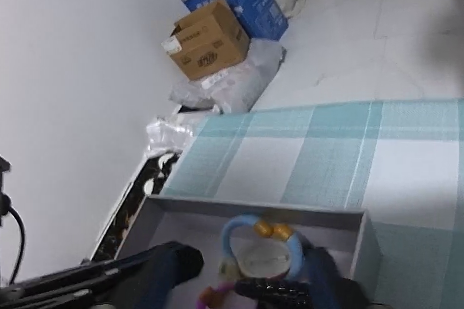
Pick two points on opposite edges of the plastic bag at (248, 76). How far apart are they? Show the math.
True size ≈ 40.7 cm
Edges: (195, 107), (283, 56)
Apparent size = √((283 − 195)² + (107 − 56)²) = 102 px
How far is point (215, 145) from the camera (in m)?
0.340
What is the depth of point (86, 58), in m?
0.902
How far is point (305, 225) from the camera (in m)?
0.177
